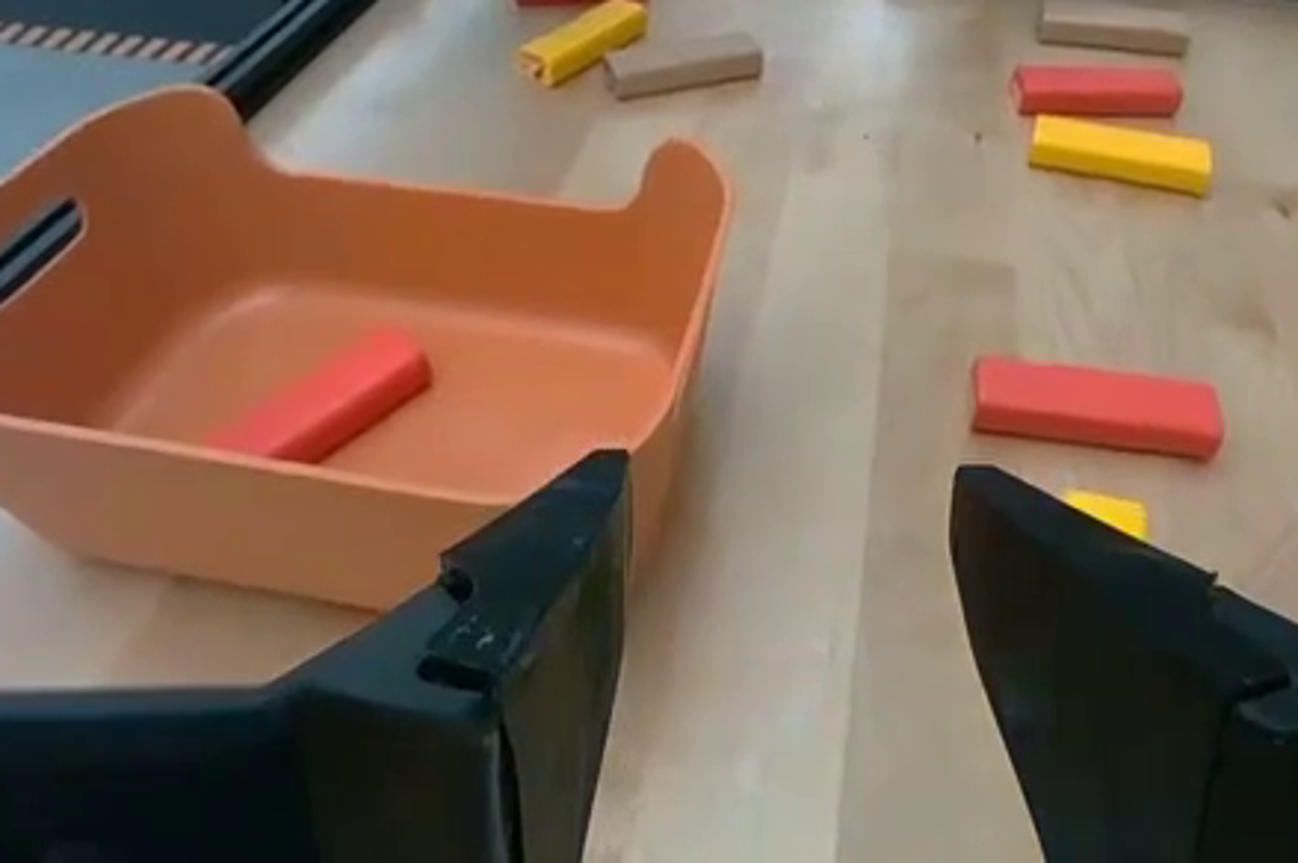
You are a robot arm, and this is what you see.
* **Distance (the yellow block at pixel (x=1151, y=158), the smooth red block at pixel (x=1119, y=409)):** 15.4 centimetres
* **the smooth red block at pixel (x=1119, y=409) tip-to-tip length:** 7.6 centimetres
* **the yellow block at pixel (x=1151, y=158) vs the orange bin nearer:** the orange bin
